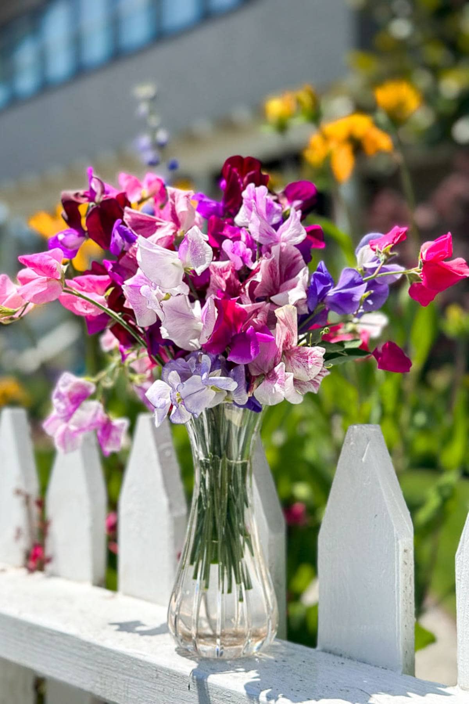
Q: Does the pink flower in background at (81, 416) surpass 10 cm in width?
A: No
Q: Does the pointed fence picket at (366, 558) surpass 20 cm in width?
A: No
Q: If I'm looking through this camera, how far away is the pointed fence picket at (366, 558) (cm)? Reply in plain English.
A: 94.8 cm, roughly.
Q: Any idea how far the orange-yellow flower at (346, 143) is from the sweet pea flower at (287, 363) (cm)? Reply in plain English.
A: Approximately 70.6 cm.
Q: Actual length of the orange-yellow flower at (346, 143), please. Give it in cm. Reply in plain English.
A: I'd put the orange-yellow flower at (346, 143) at 10.3 cm.
Q: The glass vase: how long (cm)? Reply in plain English.
A: That's around 19.3 cm.
Q: Looking at this picture, how long is the vase base (cm)? Reply in plain English.
A: Roughly 7.0 cm at its longest.
